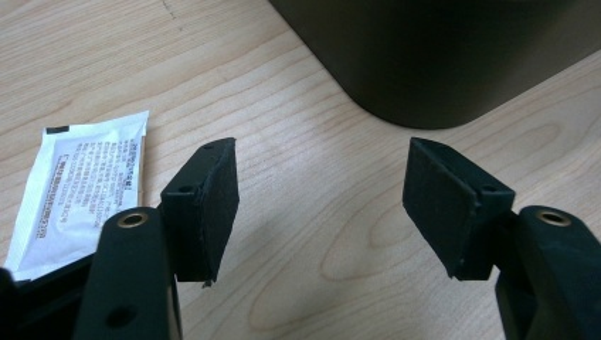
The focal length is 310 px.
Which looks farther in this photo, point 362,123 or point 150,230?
point 362,123

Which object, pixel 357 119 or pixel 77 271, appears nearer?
pixel 77 271

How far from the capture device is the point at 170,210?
69mm

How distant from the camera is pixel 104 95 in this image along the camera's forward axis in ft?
0.479

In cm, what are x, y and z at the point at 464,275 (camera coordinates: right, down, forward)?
(4.0, 2.6, 7.6)

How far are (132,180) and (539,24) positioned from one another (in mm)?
146

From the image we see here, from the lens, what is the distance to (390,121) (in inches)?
5.31

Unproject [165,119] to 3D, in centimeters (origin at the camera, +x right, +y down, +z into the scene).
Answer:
(-6.2, -2.3, 14.0)

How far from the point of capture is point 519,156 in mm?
130

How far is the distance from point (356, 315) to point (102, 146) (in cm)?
12.1

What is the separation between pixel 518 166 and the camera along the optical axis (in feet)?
0.419

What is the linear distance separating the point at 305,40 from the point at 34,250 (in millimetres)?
144

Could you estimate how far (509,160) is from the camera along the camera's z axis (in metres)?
0.129

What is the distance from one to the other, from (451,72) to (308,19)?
0.072 m

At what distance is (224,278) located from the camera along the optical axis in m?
0.109

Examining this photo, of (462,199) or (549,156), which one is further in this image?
(549,156)

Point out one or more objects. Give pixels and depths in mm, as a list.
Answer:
- white packet [78,191]: 119 mm

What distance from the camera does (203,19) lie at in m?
0.170
